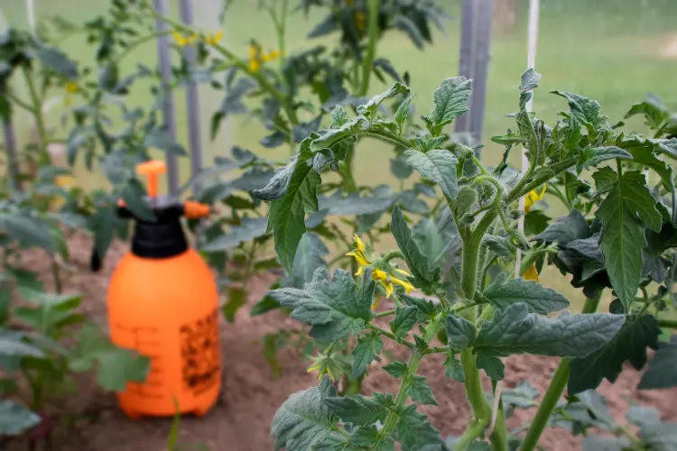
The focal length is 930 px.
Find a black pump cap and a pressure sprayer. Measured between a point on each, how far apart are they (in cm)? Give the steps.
Black pump cap: at (158, 233), depth ~ 104.5 cm
Pressure sprayer: at (167, 310), depth ~ 103.8 cm
Difference across the image ~ 8.7 cm
Depth difference = 104.5 - 103.8 = 0.7 cm
Straight-line distance = sqrt(difference across the image**2 + depth difference**2) = sqrt(8.7**2 + 0.7**2) = 8.7 cm
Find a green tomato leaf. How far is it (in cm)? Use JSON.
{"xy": [545, 333], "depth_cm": 58.9}
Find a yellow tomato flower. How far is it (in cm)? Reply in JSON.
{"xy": [378, 272], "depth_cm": 64.5}
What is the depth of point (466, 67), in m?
0.979
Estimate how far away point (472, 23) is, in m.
0.986
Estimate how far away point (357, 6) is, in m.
1.056
